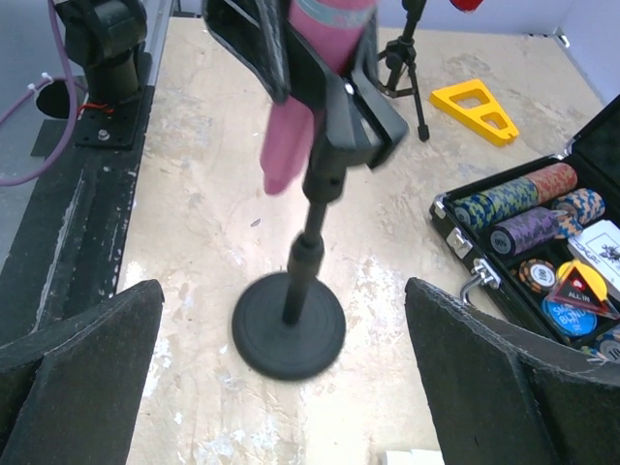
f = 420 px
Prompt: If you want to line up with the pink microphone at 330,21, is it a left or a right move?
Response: right

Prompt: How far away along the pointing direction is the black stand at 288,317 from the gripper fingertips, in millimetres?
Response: 132 millimetres

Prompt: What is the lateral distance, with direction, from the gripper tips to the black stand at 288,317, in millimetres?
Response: right: 4 millimetres

